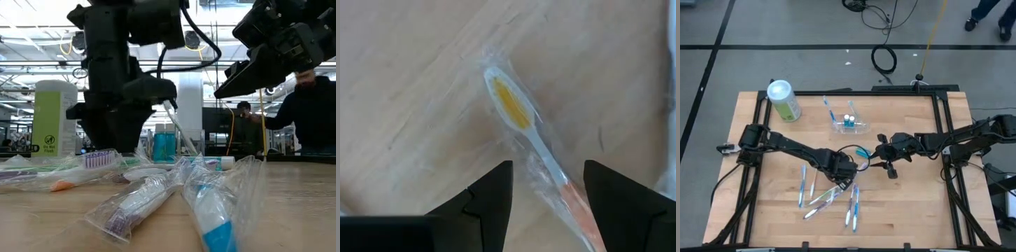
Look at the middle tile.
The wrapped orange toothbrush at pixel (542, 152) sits 0.108 meters from the camera.
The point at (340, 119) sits 0.111 meters from the camera.
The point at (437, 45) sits 0.100 meters from the camera.
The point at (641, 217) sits 0.059 meters from the camera.
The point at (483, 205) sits 0.065 meters from the camera.
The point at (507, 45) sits 0.098 meters from the camera.
